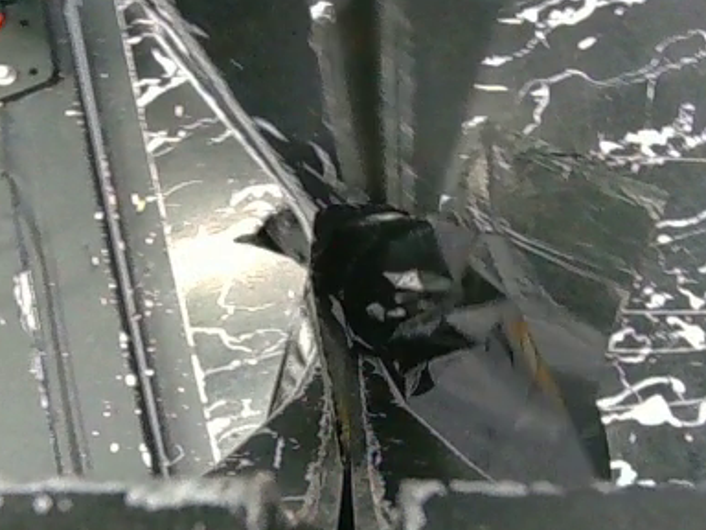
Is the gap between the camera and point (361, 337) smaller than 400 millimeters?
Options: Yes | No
Yes
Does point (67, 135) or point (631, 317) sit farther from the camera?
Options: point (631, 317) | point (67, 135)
point (67, 135)
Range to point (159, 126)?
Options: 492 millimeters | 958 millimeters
492 millimeters
